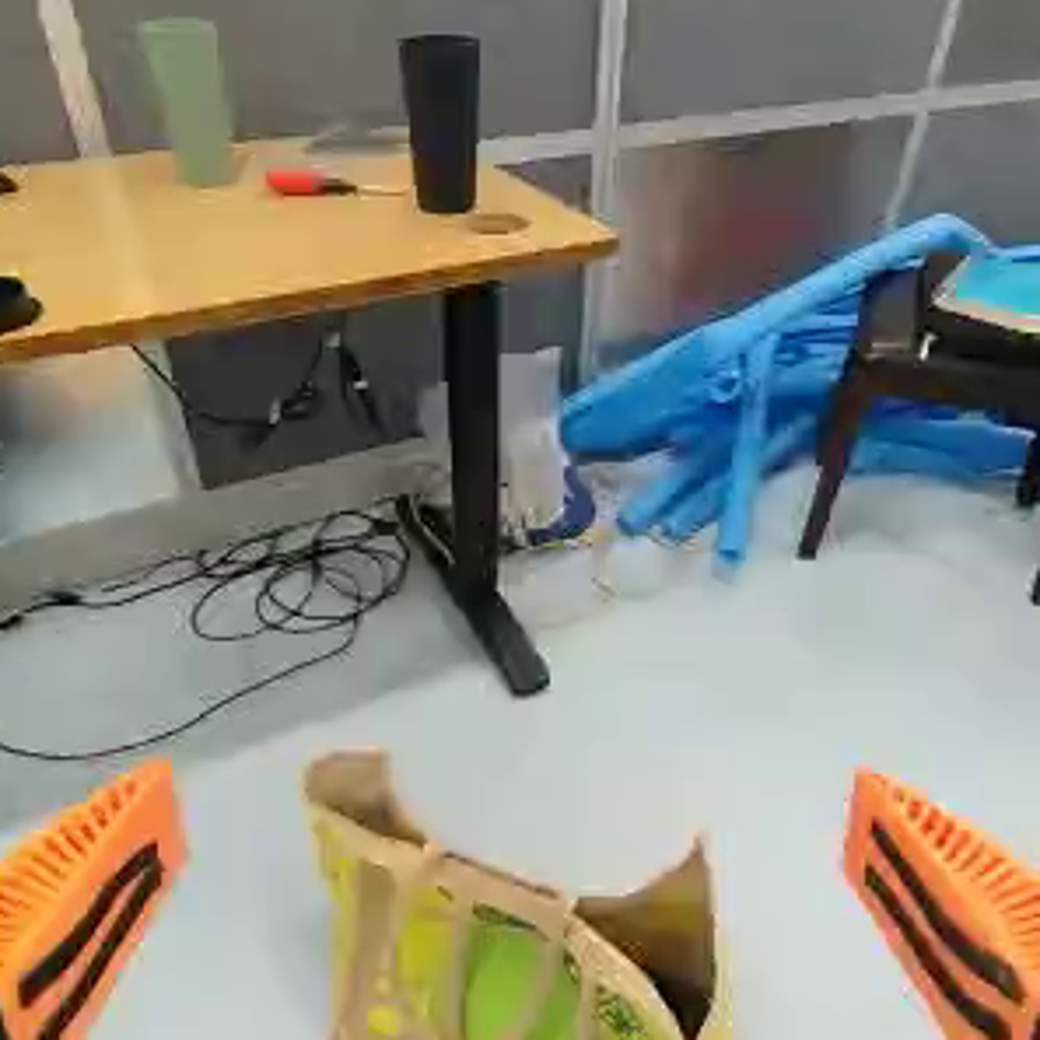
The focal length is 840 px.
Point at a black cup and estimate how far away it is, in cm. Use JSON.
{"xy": [435, 61], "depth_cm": 88.4}
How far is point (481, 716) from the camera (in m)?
1.328
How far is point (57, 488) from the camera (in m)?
1.450
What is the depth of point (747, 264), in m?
1.922
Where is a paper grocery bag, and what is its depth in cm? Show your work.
Pixel: (555, 1013)
Edges: (333, 912), (730, 1024)
Size in the image = √((730 − 333)² + (1024 − 912)²) = 412 px
Physical size ≈ 41.1 cm
Distance from the camera = focal length × physical size / size in the image = 840 × 41.1 / 412 = 83.8 cm
